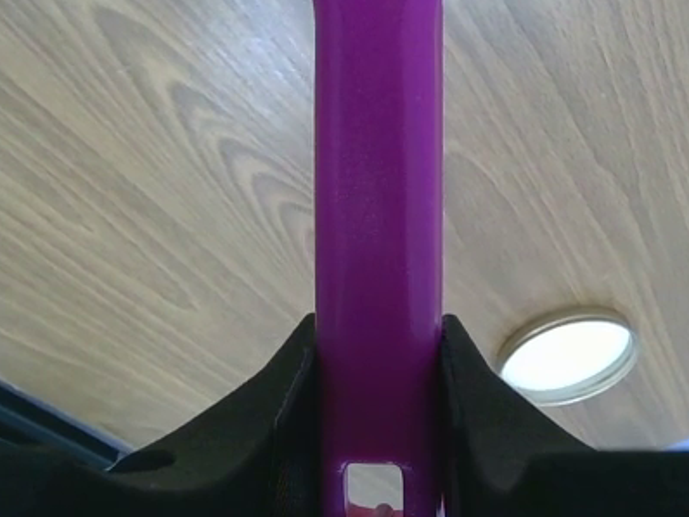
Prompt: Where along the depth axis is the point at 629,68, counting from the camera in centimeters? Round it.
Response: around 26 cm

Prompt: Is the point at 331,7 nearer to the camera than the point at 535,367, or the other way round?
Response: the point at 331,7

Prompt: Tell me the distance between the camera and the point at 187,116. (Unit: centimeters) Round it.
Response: around 26 cm

